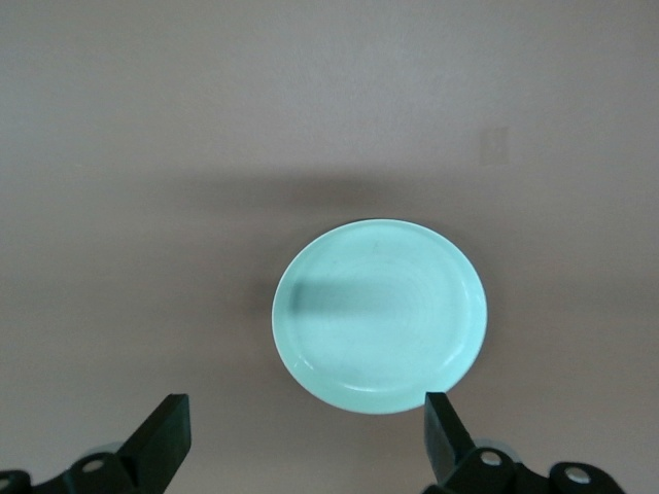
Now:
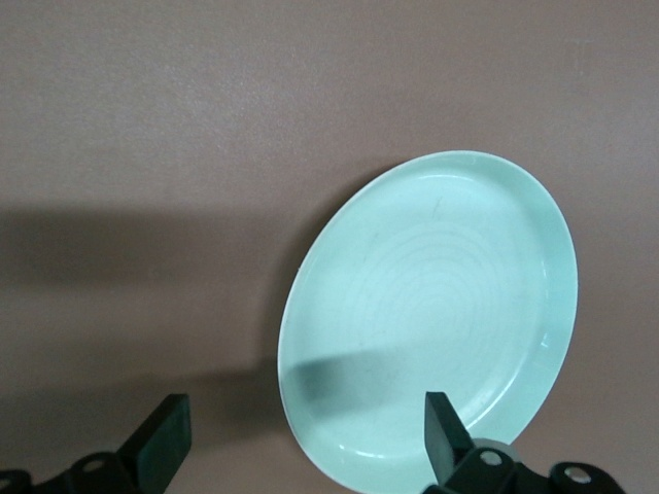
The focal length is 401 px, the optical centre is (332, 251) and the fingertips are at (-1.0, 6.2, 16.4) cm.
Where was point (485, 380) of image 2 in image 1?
[424, 356]
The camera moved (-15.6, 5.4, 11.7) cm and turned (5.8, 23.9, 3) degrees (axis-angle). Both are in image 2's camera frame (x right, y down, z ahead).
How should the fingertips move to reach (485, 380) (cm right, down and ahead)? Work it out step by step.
In image 1: (424, 356)
Lens distortion: small
Without the rotation = (424, 356) rotated by (-5.8, -23.9, -3) degrees = (261, 399)
Shift in x = 261 − 485 = -224 px
Pixels from centre = 261 − 332 = -71 px
Depth = (focal length × move right − pixels from centre × move ahead) ÷ shift = (401 × (-15.6) − (-71) × 11.7) ÷ (-224) = (-6255.6 − (-830.7)) ÷ (-224) = -5424.9 ÷ (-224) = 24.2 cm
Right of the camera = (x − centre x) × depth ÷ focal length = (485 − 332) × 24.2 ÷ 401 = 9.2 cm
Down from the camera = (y − centre y) × depth ÷ focal length = (380 − 251) × 24.2 ÷ 401 = 7.8 cm
From the fingertips = (right, down, depth) − fingertips = (9.2, 7.8, 24.2) − (-1.0, 6.2, 16.4) = (10.2, 1.6, 7.8) cm
Is that point where the fingertips would close? no
